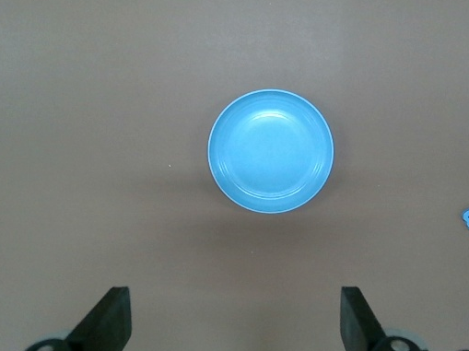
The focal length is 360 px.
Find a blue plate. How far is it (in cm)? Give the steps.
Pixel: (271, 146)
Edge pixels: (226, 195), (314, 107)
Apparent size = √((314 - 226)² + (195 - 107)²) = 124 px
True size ≈ 19.6 cm
Depth = focal length × true size / apparent size = 360 × 19.6 / 124 = 56.9 cm
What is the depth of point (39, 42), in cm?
56.1
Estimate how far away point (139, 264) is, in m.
0.619
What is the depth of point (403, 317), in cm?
62.9
